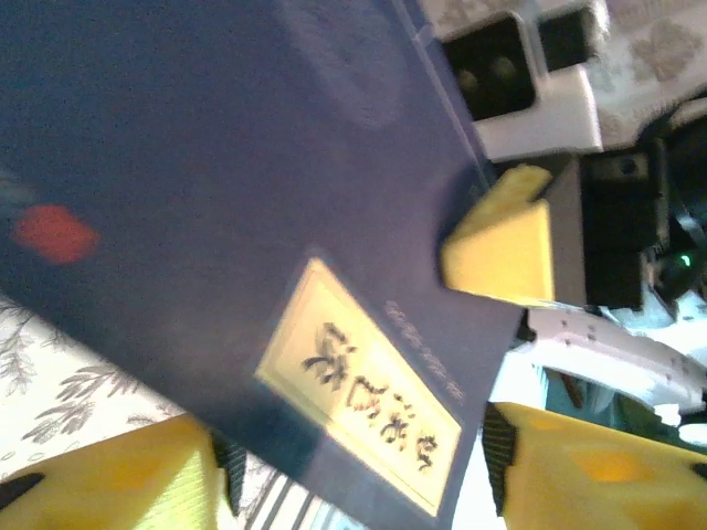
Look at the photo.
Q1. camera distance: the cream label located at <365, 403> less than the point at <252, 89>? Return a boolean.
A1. False

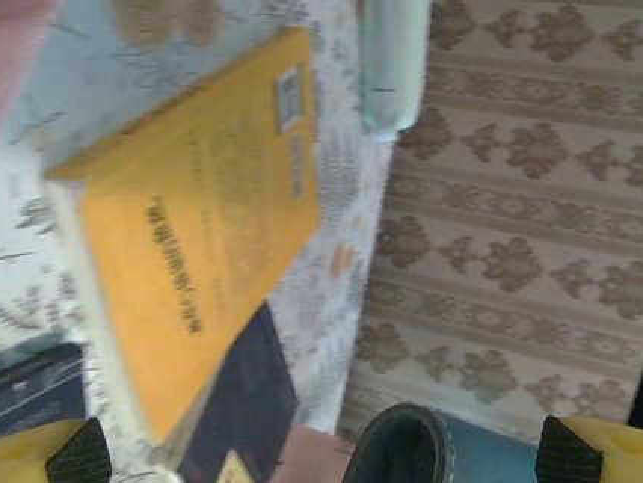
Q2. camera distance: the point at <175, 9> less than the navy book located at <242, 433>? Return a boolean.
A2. True

